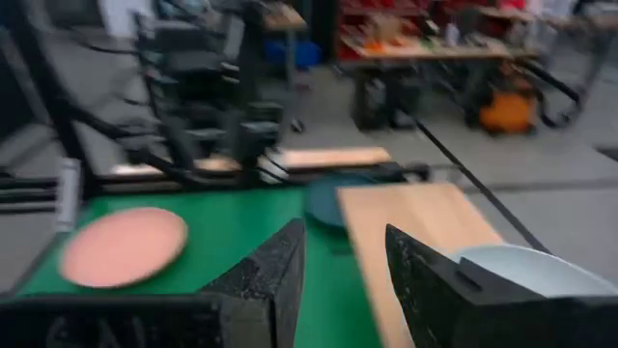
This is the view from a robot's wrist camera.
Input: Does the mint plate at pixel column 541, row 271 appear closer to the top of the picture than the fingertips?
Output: No.
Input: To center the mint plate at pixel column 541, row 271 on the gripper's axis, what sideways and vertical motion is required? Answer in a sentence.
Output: The sideways and vertical offset from the gripper's axis to the mint plate at pixel column 541, row 271 is 20.1 centimeters to the right and 12.6 centimeters down.
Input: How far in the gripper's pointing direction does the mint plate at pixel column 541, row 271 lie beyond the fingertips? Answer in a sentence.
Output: Counting only the direction the gripper points, the mint plate at pixel column 541, row 271 is ahead of the jaw tips by 14.0 centimeters.
